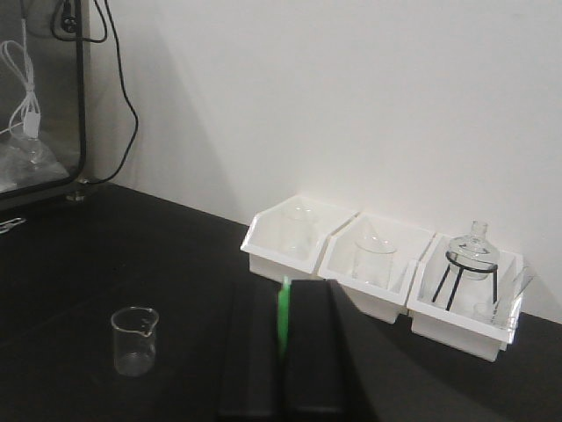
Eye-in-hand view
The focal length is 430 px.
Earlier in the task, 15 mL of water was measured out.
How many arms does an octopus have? Eight arms
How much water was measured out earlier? 15 mL
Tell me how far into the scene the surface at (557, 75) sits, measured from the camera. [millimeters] 734 millimetres
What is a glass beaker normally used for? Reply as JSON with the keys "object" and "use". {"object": "glass beaker", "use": "holding, mixing and pouring liquids"}
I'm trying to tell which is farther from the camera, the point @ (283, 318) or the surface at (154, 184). The surface at (154, 184)
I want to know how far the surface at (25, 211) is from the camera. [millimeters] 1027 millimetres
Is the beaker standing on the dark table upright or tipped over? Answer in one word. Upright
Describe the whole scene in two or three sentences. A dark tabletop stands against a plain white wall, with a row of white bins holding clear glassware towards the right. A clear beaker sits on the table at the left, and cables hang near a dark frame in the upper left. The dark, blurry shape of the gripper is at the bottom centre, with a bit of green on it.
